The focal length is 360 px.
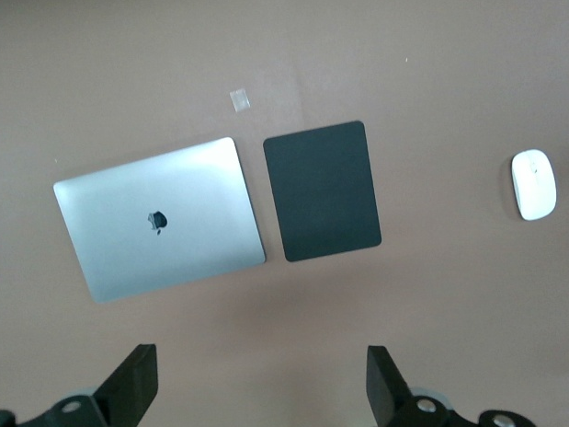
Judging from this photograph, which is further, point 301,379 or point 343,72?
point 301,379

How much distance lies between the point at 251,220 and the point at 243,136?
13.4 cm

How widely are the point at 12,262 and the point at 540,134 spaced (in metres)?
0.900

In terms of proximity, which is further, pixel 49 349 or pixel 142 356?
pixel 49 349

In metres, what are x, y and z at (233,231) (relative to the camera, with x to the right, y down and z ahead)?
(-0.082, 0.029, 0.581)

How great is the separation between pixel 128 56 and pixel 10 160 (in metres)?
0.257

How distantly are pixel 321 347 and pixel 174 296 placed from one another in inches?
10.65

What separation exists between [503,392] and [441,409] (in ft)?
2.269

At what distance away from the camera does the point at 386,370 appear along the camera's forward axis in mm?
124

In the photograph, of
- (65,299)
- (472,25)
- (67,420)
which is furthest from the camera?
(65,299)

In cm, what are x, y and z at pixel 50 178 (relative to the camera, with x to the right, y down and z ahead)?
(-38.2, -5.8, 57.8)

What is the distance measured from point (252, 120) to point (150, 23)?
0.690 feet

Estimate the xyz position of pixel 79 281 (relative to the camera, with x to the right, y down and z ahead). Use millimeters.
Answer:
(-351, 116, 604)

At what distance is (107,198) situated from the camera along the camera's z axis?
22.52 inches

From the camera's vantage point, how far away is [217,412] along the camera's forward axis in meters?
0.641

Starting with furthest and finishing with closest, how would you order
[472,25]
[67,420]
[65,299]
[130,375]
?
1. [65,299]
2. [472,25]
3. [130,375]
4. [67,420]

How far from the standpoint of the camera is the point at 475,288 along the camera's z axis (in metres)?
0.606

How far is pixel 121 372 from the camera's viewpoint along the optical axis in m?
0.125

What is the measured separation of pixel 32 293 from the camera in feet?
1.992

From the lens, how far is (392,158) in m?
0.573

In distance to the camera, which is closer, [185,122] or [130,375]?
[130,375]

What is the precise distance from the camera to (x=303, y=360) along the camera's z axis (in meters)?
0.626

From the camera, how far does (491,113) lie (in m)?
0.563
